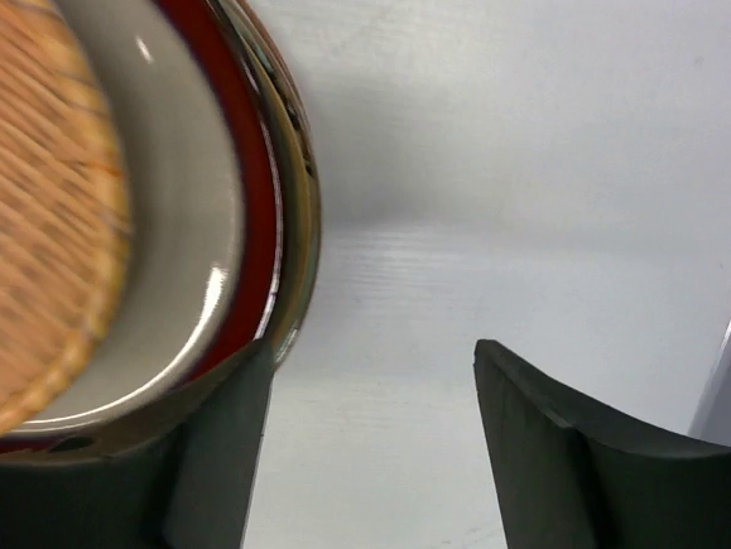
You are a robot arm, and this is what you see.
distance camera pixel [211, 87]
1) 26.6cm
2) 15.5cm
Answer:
2)
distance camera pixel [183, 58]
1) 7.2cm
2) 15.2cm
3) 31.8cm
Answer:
2)
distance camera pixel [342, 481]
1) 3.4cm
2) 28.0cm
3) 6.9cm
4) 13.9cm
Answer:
2)
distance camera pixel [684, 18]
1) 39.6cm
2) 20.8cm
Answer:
2)
